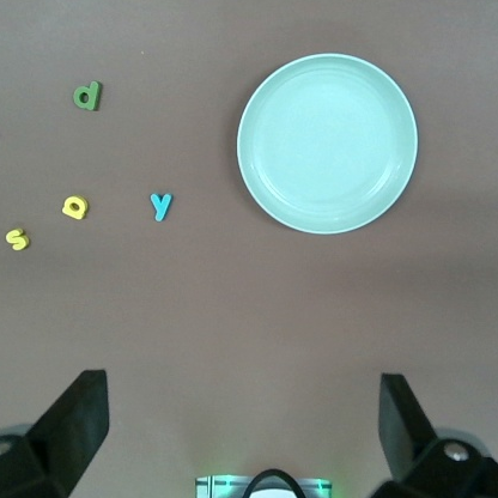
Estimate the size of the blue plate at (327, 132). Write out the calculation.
True span ≈ 19.9 cm
Edges: (237, 143), (417, 143)
Apparent span = 417 - 237 = 180 px
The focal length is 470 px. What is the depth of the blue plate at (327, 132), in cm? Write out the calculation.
Depth = focal length * true span / apparent span = 470 * 19.9 / 180 = 52.0 cm
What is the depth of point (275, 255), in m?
0.574
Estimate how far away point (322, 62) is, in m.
0.495
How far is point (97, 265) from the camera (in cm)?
57.5
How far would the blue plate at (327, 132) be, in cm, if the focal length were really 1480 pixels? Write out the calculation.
Depth = focal length * true span / apparent span = 1480 * 19.9 / 180 = 163.6 cm
